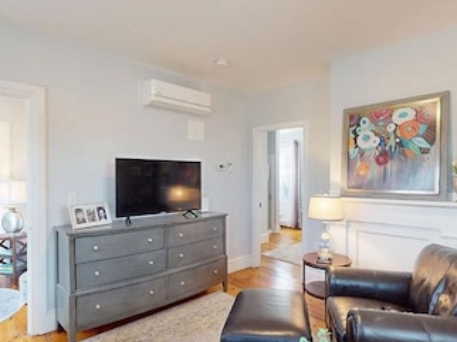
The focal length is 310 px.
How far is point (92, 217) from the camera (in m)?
2.791
